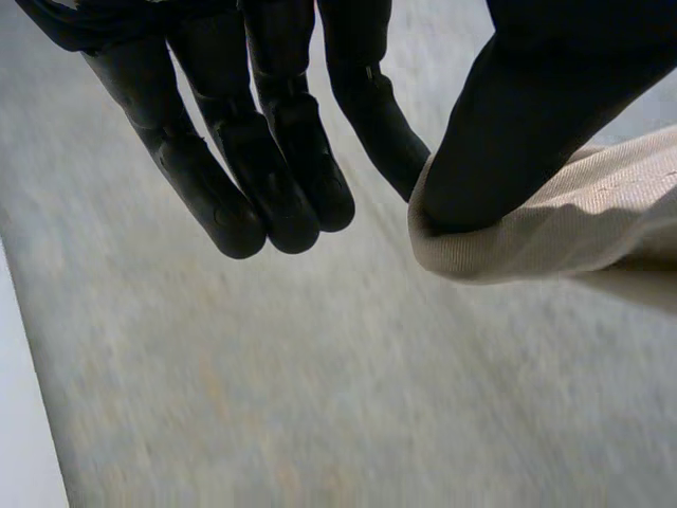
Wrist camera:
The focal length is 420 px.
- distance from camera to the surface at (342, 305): 62 cm
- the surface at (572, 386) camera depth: 59 cm
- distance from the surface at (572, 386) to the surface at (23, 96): 102 cm
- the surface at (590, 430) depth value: 57 cm
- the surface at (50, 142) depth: 71 cm
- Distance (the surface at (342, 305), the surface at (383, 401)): 15 cm
